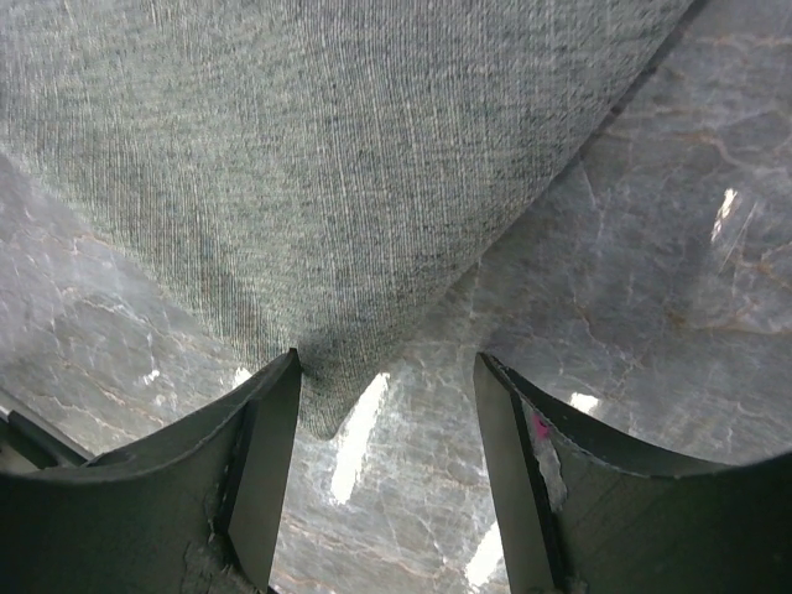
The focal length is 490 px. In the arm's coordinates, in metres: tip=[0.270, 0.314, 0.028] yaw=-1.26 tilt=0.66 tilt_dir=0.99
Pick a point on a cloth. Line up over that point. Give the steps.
Cloth: pixel (303, 163)
Going straight down, the gripper lands at: (405, 347)
Gap right in the picture ≈ -0.024 m
Gap up in the picture ≈ 0.059 m
Picture right, in the arm's axes = (cos(yaw), sin(yaw)) = (cos(-1.26), sin(-1.26)) = (0.306, -0.952)
Picture up, in the arm's axes = (-sin(yaw), cos(yaw)) = (0.952, 0.306)
Move = gap right × picture right + gap up × picture up = -0.024 × (0.306, -0.952) + 0.059 × (0.952, 0.306) = (0.049, 0.041) m
Goal = tip + move = (0.270, 0.314) + (0.049, 0.041) = (0.319, 0.355) m
Length of the move = √(0.049² + 0.041²) = 0.064 m
Lined up before moving (within 0.02 m)? 0.064 ≥ 0.02, so no
